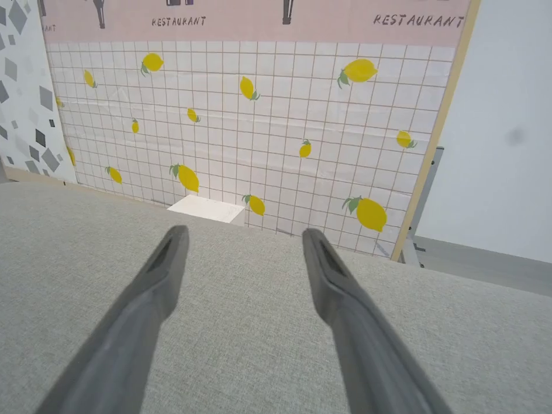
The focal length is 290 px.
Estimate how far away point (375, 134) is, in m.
0.72
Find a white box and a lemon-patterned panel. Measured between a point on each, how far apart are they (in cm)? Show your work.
White box: pixel (206, 209), depth ≈ 94.2 cm
Lemon-patterned panel: pixel (271, 117), depth ≈ 80.8 cm
Difference in the image plane ≈ 32.0 cm
Depth difference = 94.2 − 80.8 = 13.4 cm
Total distance = √(difference in the image plane² + depth difference²) = √(32.0² + 13.4²) = 34.7 cm
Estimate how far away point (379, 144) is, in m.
0.72
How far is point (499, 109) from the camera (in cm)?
72.5
